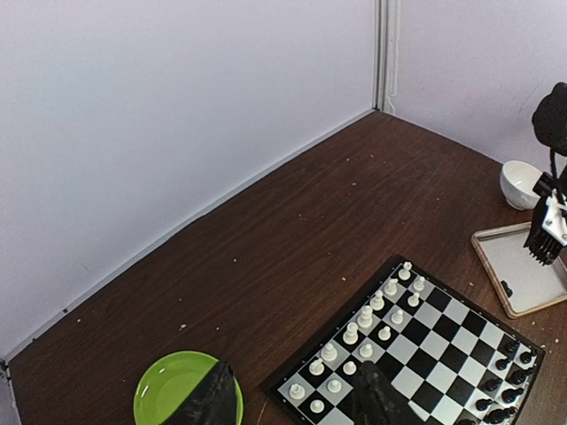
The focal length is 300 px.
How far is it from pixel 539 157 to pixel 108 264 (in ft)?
3.30

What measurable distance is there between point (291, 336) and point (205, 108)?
40.3 cm

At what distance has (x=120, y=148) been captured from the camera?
16.35 inches

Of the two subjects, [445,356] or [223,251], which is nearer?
[445,356]

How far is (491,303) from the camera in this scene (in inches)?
14.76

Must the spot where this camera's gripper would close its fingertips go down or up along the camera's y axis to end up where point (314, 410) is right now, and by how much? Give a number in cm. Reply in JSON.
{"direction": "down", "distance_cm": 16.4}

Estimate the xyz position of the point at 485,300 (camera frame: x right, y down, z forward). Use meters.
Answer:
(0.296, 0.121, 0.381)

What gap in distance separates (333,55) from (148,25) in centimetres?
44.7

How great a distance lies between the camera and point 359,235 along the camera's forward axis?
49.7cm

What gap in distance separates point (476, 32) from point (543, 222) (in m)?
0.56

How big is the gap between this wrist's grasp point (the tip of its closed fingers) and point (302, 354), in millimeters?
295

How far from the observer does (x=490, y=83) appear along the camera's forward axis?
57.4cm

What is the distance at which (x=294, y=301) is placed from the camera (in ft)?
1.39

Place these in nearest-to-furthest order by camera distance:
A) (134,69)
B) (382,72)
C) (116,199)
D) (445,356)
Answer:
1. (445,356)
2. (134,69)
3. (116,199)
4. (382,72)

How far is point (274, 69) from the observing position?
1.811ft

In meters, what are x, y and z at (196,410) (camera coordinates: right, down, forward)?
(-0.024, 0.048, 0.062)

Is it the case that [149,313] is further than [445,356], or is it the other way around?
[149,313]

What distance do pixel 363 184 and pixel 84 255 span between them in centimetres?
55.1

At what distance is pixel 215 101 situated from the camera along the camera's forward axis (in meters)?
0.50

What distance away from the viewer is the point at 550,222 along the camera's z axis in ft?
0.77

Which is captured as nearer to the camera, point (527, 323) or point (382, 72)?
point (527, 323)

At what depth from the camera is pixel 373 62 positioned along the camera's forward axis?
758 mm

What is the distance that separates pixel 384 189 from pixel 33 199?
62.4 centimetres

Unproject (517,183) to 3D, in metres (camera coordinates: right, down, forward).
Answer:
(0.482, -0.080, 0.507)

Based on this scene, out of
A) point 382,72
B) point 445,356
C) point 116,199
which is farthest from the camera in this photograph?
point 382,72

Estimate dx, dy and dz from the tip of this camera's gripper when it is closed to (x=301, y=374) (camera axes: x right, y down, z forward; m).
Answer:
(0.011, 0.133, 0.239)

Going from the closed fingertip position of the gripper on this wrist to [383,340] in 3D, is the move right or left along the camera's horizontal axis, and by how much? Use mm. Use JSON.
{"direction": "right", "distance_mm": 116}
